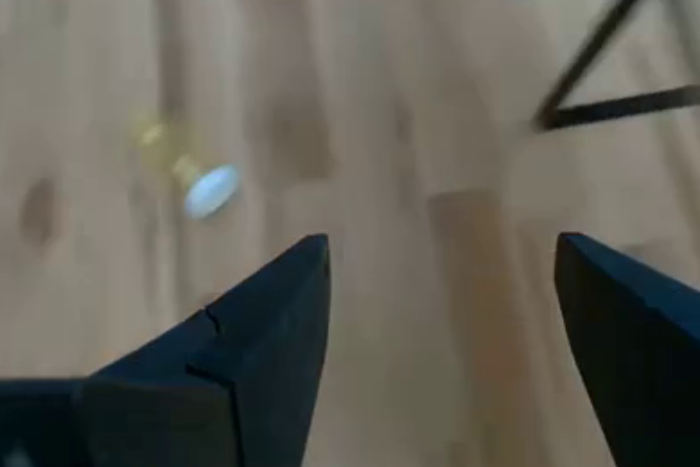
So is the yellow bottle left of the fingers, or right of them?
left
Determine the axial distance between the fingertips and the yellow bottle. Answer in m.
0.174
